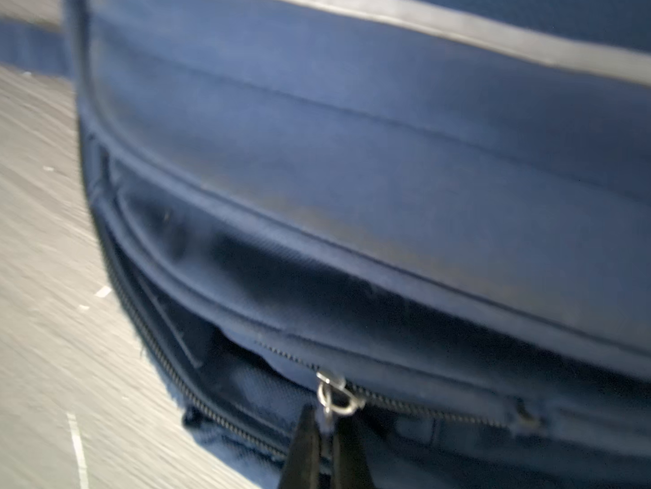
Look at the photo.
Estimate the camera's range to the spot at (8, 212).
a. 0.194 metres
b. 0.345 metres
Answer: a.
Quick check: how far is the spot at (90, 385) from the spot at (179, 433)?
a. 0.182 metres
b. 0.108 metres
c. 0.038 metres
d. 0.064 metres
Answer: d.
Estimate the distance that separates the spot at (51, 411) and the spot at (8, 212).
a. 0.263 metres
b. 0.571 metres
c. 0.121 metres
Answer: c.
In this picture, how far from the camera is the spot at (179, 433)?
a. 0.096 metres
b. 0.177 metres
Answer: b.
